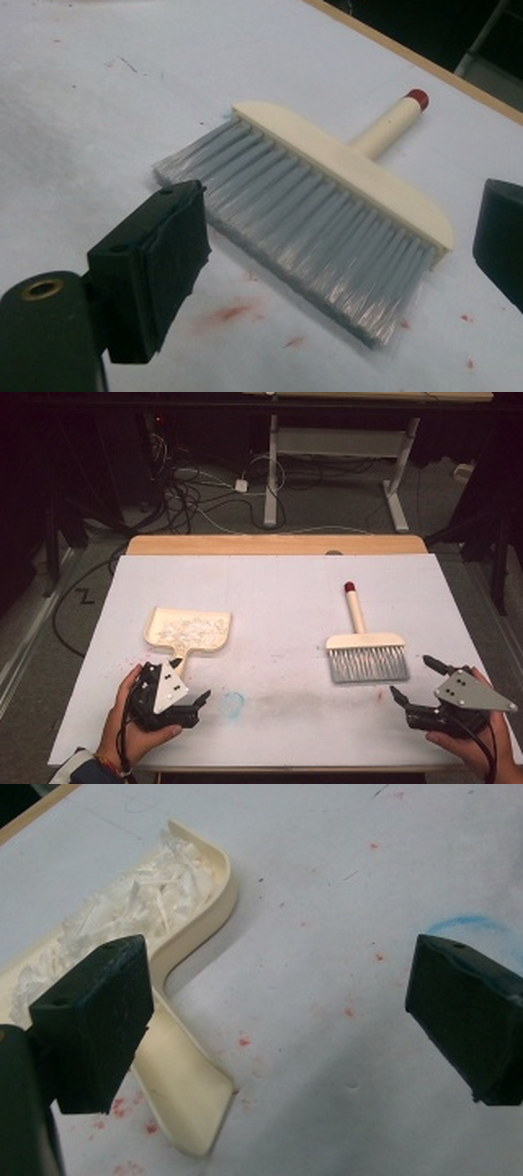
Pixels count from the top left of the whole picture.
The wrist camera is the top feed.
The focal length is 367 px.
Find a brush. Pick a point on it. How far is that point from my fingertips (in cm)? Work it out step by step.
Where the fingertips would meet: at (341, 211), depth: about 11.2 cm
Brush: at (327, 190), depth: about 21.6 cm
Forward = object depth - fingertip depth = 21.6 - 11.2 = 10.4 cm
Right of the fingertips: about 0.0 cm
Down from the fingertips: about -0.6 cm
Total distance = sqrt(forward^2 + right^2 + down^2) = sqrt(10.4^2 + 0.0^2 + (-0.6)^2) = 10.4 cm
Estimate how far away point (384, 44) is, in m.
0.514
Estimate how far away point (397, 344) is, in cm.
17.7
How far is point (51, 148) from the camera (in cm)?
19.7
